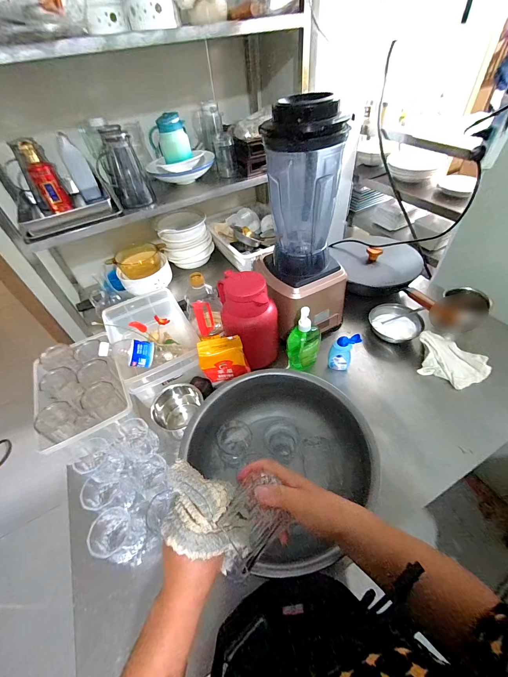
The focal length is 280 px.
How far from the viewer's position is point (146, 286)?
1.38 m

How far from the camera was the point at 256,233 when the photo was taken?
1477mm

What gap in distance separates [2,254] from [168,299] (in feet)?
3.45

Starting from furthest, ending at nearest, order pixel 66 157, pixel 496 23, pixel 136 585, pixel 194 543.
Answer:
1. pixel 496 23
2. pixel 66 157
3. pixel 136 585
4. pixel 194 543

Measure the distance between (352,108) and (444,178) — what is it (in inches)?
22.84

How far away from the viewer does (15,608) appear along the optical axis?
52.75 inches

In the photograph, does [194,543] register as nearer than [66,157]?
Yes

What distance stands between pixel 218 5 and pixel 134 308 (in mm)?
996

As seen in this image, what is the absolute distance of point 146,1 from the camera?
769 mm

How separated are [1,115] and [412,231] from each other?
1.75 metres

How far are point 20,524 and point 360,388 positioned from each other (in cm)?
195.2

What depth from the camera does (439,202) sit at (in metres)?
1.18

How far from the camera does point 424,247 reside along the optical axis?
1.27 meters

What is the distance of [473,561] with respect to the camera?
1.09 metres

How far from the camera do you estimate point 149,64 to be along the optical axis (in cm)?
115.5

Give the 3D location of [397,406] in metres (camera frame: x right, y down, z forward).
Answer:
(0.347, 0.166, 0.668)

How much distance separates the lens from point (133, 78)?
117.3 centimetres

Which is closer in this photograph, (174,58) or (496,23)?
(174,58)

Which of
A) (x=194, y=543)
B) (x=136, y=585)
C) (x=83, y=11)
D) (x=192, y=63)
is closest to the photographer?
(x=194, y=543)

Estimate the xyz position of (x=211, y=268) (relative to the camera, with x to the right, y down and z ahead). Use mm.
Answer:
(-246, -404, 1594)

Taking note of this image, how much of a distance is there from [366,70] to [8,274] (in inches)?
76.62

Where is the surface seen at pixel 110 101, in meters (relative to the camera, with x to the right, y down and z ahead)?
(-0.625, -1.031, 1.201)
